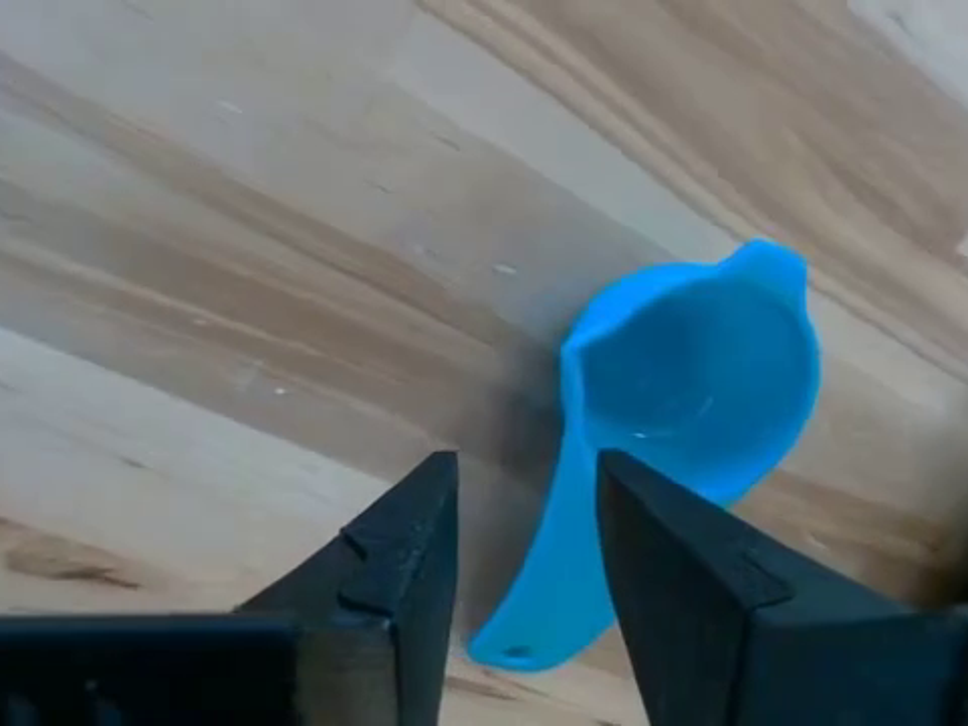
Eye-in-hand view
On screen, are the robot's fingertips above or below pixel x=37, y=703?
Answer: above
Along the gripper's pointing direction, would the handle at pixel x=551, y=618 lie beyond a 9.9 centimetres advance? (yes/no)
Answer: no
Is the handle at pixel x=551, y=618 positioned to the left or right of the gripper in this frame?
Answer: right
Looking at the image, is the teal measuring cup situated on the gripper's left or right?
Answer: right
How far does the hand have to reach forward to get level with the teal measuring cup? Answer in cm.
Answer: 6.9
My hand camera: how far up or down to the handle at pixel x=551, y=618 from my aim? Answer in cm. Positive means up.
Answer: -7.4
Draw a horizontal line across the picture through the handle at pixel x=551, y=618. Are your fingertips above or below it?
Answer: above
